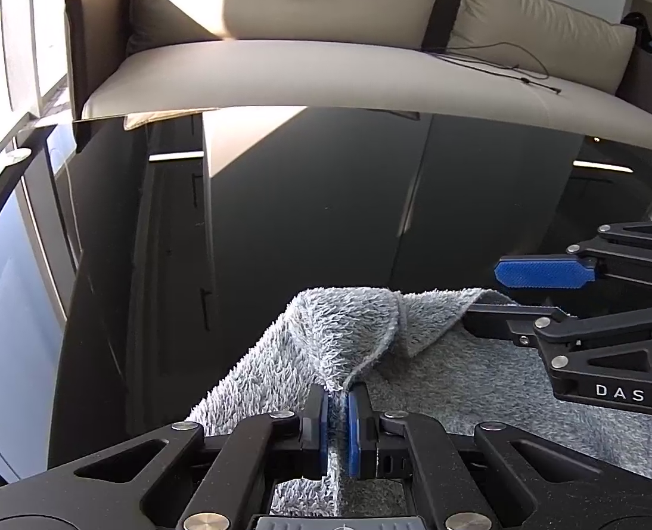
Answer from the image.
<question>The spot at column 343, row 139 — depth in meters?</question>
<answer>~0.452 m</answer>
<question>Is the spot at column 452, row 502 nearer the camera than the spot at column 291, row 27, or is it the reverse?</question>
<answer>the spot at column 452, row 502</answer>
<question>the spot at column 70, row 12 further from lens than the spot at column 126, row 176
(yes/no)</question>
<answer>yes</answer>
